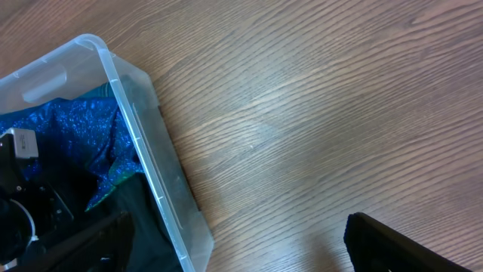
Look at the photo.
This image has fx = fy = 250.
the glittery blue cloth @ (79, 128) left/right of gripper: Left.
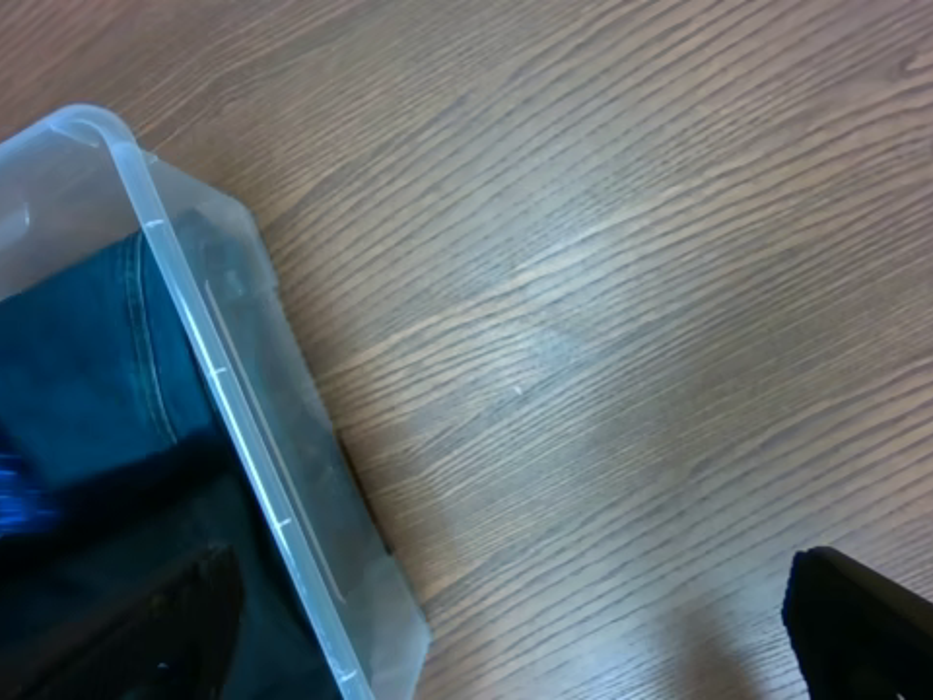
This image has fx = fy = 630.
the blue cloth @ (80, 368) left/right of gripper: Left.
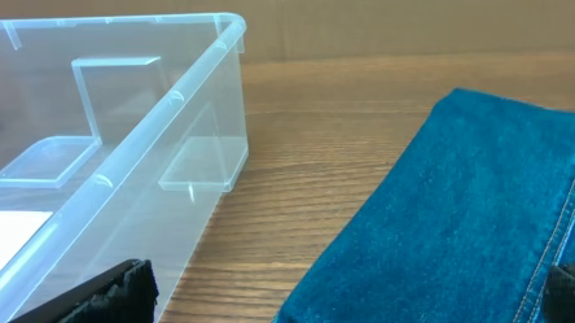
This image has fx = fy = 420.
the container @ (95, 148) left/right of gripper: Left.
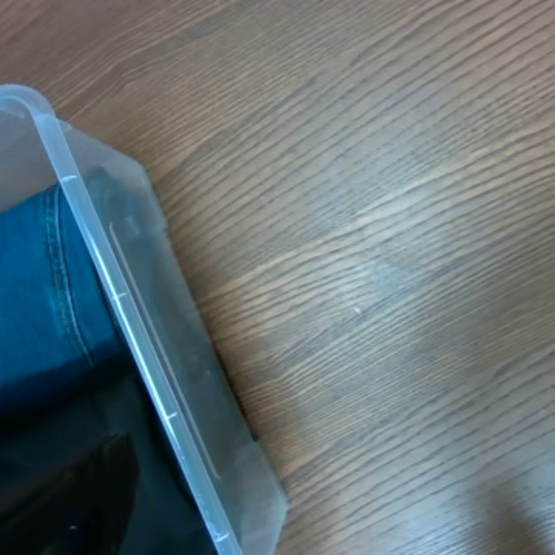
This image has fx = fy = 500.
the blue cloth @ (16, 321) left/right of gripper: Left.
